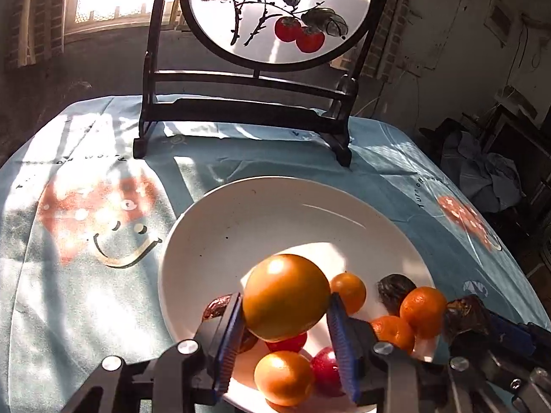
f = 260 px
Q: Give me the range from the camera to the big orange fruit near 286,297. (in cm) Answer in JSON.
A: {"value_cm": 10.3}
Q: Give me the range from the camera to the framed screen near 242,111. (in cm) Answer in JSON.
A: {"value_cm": 40.4}
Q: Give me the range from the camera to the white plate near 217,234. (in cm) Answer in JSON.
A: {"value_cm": 24.9}
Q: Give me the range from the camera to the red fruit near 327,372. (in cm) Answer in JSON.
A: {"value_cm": 15.3}
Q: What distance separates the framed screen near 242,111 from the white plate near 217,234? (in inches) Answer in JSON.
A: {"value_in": 10.1}
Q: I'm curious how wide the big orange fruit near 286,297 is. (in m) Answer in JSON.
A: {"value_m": 0.039}
